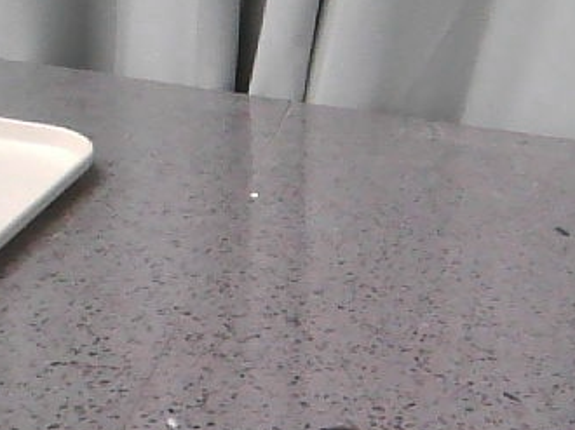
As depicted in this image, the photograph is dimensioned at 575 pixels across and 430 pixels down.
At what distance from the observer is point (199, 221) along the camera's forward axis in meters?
0.410

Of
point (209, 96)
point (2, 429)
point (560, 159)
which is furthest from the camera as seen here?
point (209, 96)

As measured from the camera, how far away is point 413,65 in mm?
642

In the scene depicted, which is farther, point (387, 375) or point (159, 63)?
point (159, 63)

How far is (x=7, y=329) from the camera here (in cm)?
30.3

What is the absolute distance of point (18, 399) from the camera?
0.266 m

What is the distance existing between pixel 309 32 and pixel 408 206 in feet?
0.698

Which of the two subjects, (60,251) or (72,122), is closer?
(60,251)

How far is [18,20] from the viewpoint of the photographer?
0.645 meters

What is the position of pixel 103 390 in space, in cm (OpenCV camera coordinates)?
(-5.9, 5.7, 27.6)

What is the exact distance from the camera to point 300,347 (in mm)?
313

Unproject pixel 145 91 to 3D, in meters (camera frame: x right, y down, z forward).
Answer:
(-0.100, -0.086, 0.613)

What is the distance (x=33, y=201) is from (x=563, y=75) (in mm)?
410

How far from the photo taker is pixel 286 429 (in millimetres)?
266

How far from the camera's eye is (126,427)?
10.19 inches

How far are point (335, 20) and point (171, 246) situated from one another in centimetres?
29.1

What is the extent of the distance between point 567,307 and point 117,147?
0.265 m

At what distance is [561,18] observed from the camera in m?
0.616

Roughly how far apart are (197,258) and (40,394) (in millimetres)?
116

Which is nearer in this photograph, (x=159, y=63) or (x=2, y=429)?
(x=2, y=429)

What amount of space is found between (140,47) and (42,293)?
1.171 feet

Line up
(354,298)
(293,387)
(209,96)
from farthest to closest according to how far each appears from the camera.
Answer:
(209,96) > (354,298) > (293,387)

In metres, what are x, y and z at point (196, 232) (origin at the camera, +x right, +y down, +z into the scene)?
(-0.042, 0.008, 0.399)
